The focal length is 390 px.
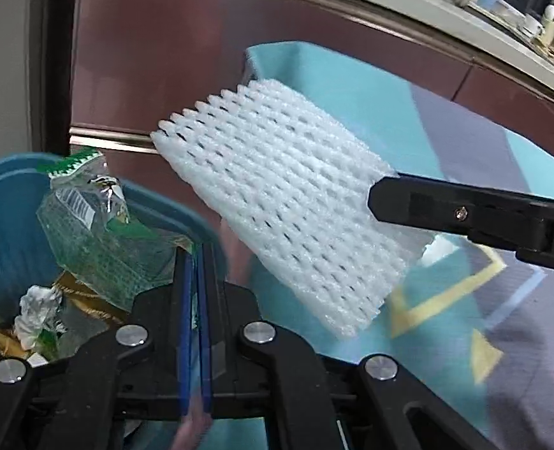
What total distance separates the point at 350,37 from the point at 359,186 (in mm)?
494

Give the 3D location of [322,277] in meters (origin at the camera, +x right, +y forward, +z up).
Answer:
(0.018, 0.150, -0.020)

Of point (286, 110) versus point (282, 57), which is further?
point (282, 57)

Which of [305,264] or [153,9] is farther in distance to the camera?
[153,9]

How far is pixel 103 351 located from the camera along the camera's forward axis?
0.075m

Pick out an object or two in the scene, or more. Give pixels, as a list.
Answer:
- foam net [290, 210]
- clear green snack wrapper [105, 235]

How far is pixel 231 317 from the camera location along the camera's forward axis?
9.3cm

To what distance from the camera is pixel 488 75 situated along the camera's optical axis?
27.73 inches

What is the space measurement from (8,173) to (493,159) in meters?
0.480

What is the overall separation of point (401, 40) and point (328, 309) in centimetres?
59.7

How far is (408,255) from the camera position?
15.8 cm

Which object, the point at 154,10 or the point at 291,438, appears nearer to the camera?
the point at 291,438

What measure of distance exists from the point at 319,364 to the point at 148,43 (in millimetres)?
548

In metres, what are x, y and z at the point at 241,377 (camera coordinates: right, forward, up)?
(-0.006, 0.078, -0.032)

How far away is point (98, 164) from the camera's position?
13.1cm

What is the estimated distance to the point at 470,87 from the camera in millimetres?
714

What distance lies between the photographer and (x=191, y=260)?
4.58 inches

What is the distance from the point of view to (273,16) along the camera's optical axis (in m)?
0.515
